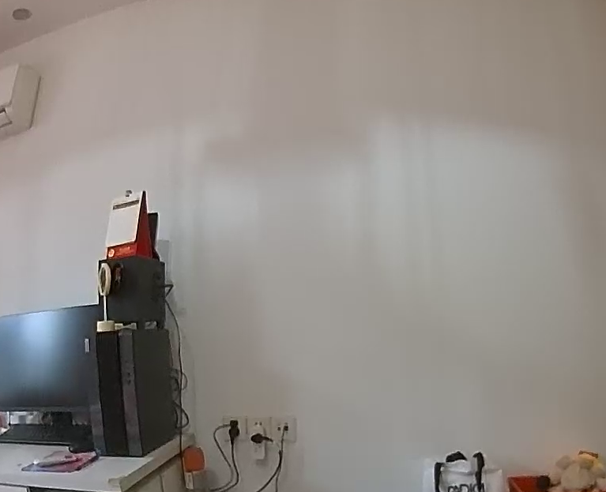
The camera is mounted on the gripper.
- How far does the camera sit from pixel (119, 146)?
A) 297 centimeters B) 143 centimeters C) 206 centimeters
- C
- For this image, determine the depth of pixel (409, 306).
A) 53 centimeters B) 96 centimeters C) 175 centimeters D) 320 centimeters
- C
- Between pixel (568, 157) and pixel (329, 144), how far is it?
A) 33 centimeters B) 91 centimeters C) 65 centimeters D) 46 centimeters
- B
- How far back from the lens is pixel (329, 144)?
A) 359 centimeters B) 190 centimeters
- B
